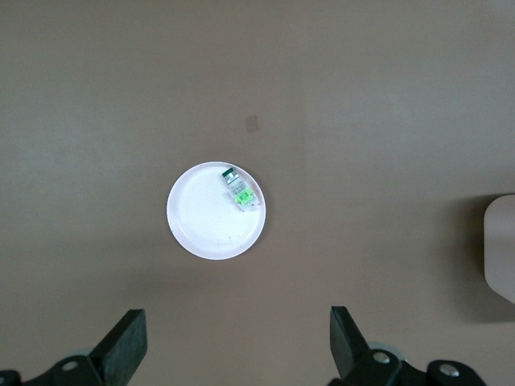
- If I wanted my jaws lined up with the plate near (208, 223), how far would I slide sideways?
- Left by 91 millimetres.
- Given the gripper's current pointing direction, how far ahead of the fingertips is the plate near (208, 223)?
- About 434 millimetres.
